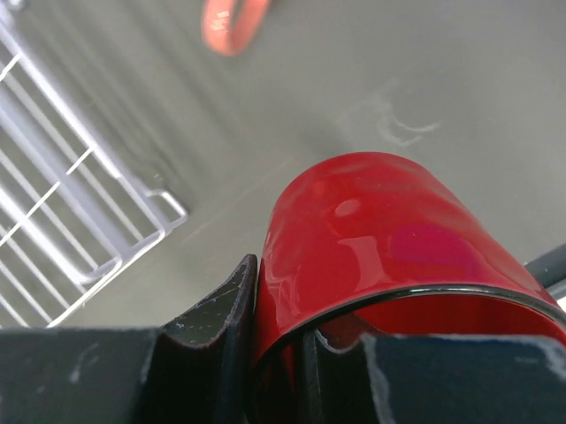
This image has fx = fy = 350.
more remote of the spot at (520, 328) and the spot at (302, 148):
spot at (302, 148)
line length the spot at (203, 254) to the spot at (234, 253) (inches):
1.2
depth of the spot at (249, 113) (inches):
11.0
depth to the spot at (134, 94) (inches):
11.5
